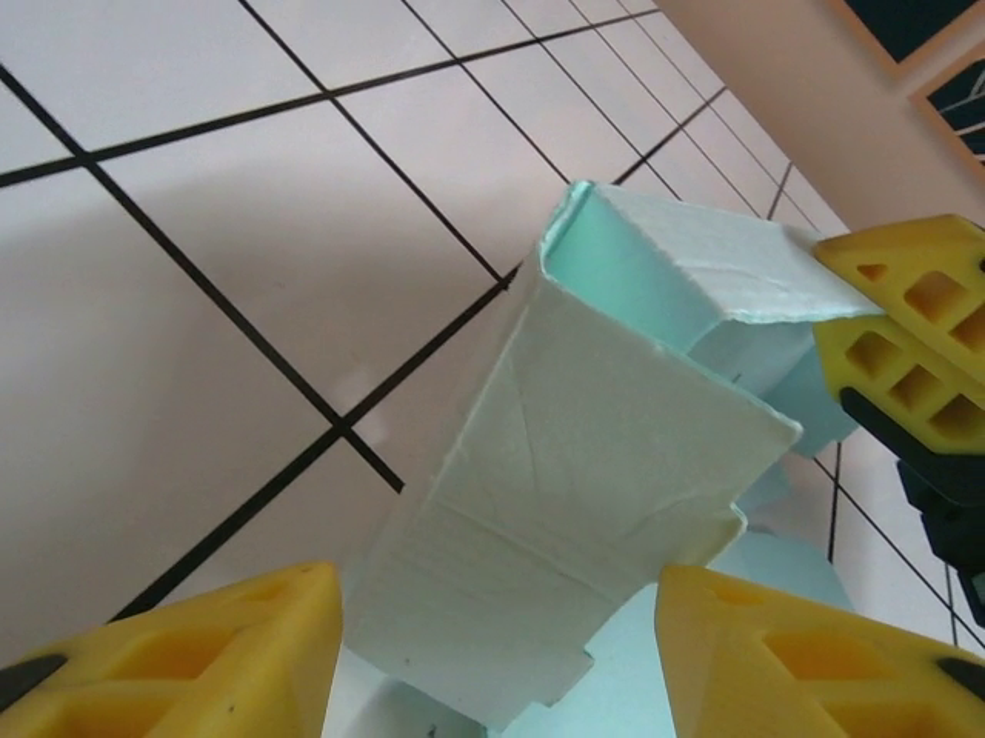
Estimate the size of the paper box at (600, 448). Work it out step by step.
Physical span ≈ 13.0 cm
Opposite edges: (445, 702), (743, 217)
Apparent span = √((743 − 445)² + (702 − 217)²) = 569 px
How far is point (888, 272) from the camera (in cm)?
14.9
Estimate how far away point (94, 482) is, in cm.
12.9
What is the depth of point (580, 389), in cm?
8.4
